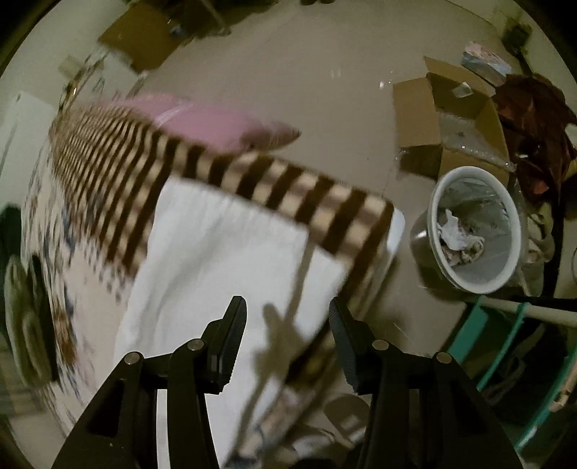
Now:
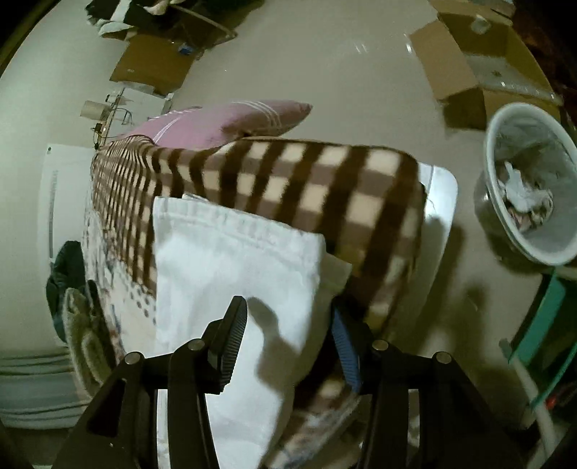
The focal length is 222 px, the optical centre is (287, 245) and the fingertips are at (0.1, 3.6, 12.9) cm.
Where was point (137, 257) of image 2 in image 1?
[120, 237]
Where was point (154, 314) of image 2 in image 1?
[127, 299]
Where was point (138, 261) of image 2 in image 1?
[120, 241]
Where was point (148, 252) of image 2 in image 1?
[138, 234]
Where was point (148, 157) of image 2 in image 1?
[162, 141]
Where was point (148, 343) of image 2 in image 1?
[111, 329]
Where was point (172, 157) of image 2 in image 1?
[196, 151]
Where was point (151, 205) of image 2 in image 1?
[153, 188]
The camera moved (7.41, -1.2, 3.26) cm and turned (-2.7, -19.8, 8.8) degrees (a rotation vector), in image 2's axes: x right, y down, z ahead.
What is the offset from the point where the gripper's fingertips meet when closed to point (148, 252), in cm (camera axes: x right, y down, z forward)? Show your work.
In image 1: (138, 234)
Lens distortion: large, but it has little effect on this depth
With the camera's turn undone = (138, 234) rotated by (2.7, 19.8, -8.8) degrees = (230, 240)
Parallax in x = 230 - 148 = 82 px
Pixels from centre = 230 - 287 = -57 px
Depth = (focal length · move right - pixels from centre · move ahead) / parallax = (222 · 7.41 - (-57) · 3.26) / 82 = (1645.02 - (-185.82)) / 82 = 1830.84 / 82 = 22.3 cm
Right of the camera ≈ -16.2 cm
Down from the camera ≈ 0.9 cm
From the fingertips = (right, down, depth) - fingertips = (-16.2, 0.9, 22.3) - (0.1, 3.6, 12.9) = (-16.3, -2.7, 9.4) cm
Would closing now pinch that exact spot? no
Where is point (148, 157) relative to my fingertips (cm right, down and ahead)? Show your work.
In image 1: (162, 141)
Lens distortion: large, but it has little effect on this depth
With the camera's turn undone = (162, 141) rotated by (2.7, 19.8, -8.8) degrees = (235, 155)
Parallax in x = 235 - 148 = 87 px
Pixels from centre = 235 - 287 = -52 px
Depth = (focal length · move right - pixels from centre · move ahead) / parallax = (222 · 7.41 - (-52) · 3.26) / 87 = (1645.02 - (-169.52)) / 87 = 1814.54 / 87 = 20.9 cm
Right of the camera ≈ -16.3 cm
Down from the camera ≈ -10.3 cm
From the fingertips = (right, down, depth) - fingertips = (-16.3, -10.3, 20.9) - (0.1, 3.6, 12.9) = (-16.4, -13.9, 8.0) cm
Would closing now pinch that exact spot? no
